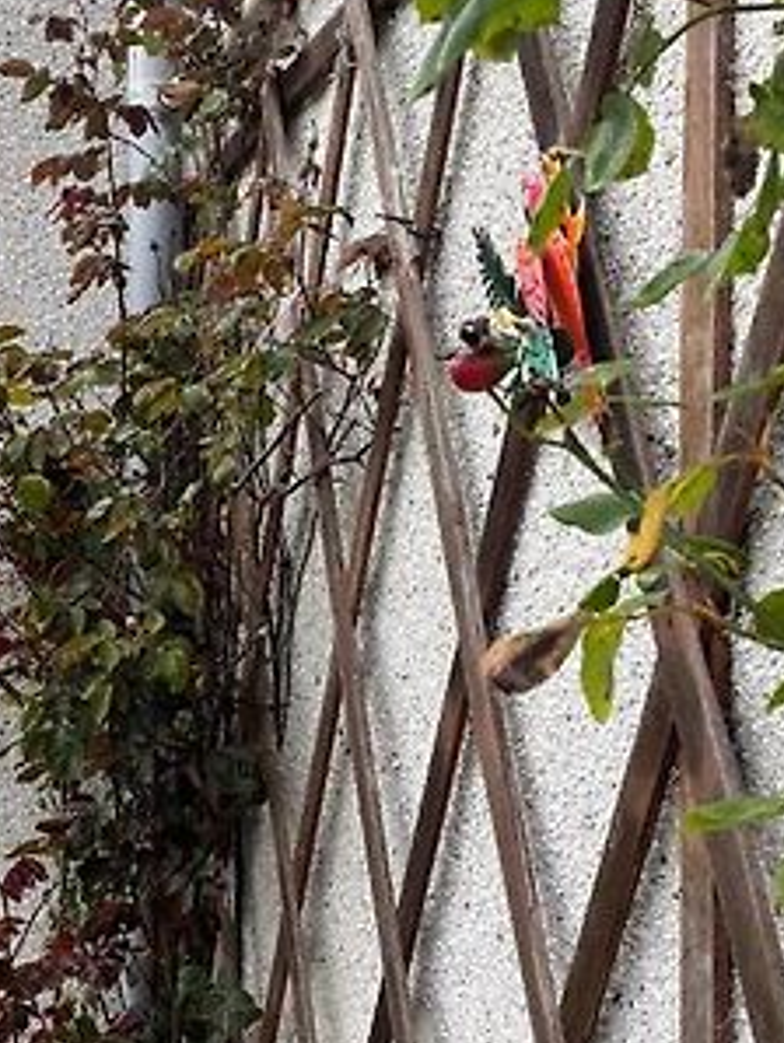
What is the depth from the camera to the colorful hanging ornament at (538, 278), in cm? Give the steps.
Edges: (544, 161), (554, 383)
True span across the line of sight ≈ 20.6 cm
Span in the image = √((554 − 544)² + (383 − 161)²) = 222 px
Focal length ≈ 1390 px
Depth = focal length × true span ÷ span in the image = 1390 × 20.6 ÷ 222 = 129.0 cm
